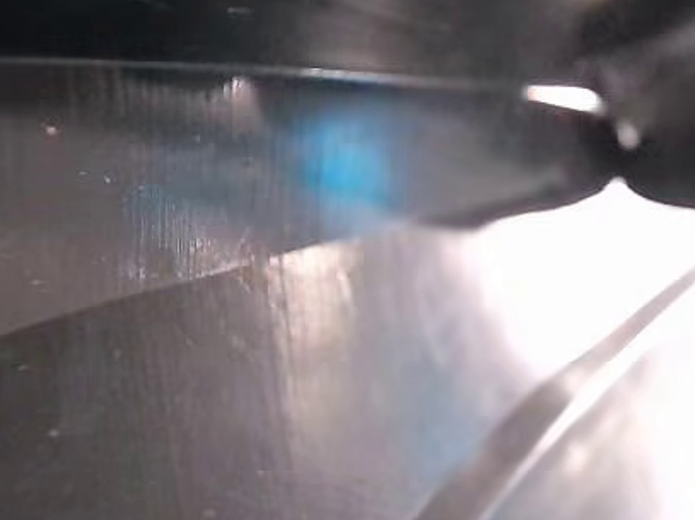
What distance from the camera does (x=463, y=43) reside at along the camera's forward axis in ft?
0.27

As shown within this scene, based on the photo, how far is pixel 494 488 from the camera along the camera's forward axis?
3.67 inches

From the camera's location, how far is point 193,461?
0.07 metres

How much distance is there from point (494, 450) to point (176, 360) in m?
0.06

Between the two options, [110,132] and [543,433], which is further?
[543,433]

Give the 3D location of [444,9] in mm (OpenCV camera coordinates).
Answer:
(14, -36, 71)

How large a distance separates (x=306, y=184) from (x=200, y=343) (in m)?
0.03

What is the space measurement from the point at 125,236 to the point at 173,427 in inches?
0.96

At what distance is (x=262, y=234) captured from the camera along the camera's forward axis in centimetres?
7.5

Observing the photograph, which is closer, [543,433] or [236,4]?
[236,4]

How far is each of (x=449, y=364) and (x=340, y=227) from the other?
33 mm

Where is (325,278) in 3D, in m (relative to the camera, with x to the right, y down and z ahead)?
(-0.003, 0.003, 0.081)

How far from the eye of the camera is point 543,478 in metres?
0.10

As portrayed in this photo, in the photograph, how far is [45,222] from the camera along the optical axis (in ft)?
0.21

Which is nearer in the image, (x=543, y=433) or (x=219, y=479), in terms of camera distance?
(x=219, y=479)

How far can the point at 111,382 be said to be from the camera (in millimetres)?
67

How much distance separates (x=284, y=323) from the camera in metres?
0.08

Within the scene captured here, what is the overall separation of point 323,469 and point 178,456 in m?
0.02

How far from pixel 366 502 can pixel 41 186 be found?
0.06m

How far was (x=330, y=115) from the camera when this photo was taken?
0.08 meters

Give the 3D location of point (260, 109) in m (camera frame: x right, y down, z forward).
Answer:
(-0.012, -0.021, 0.076)
